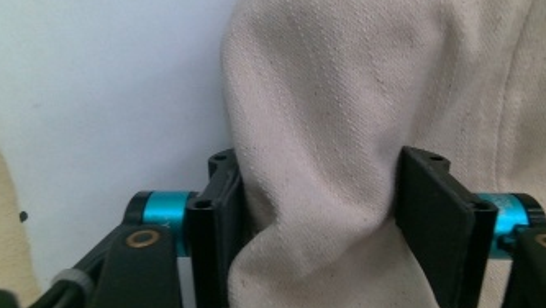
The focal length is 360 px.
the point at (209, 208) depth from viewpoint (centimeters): 7.3
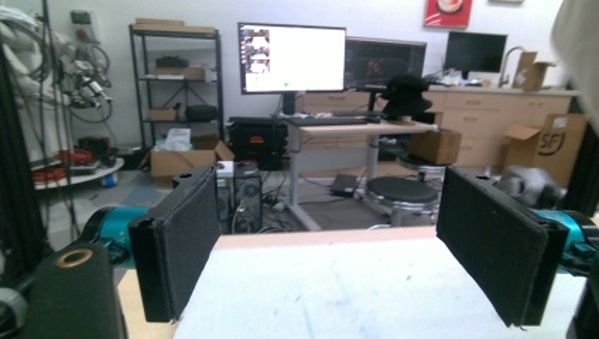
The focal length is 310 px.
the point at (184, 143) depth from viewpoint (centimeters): 248.8
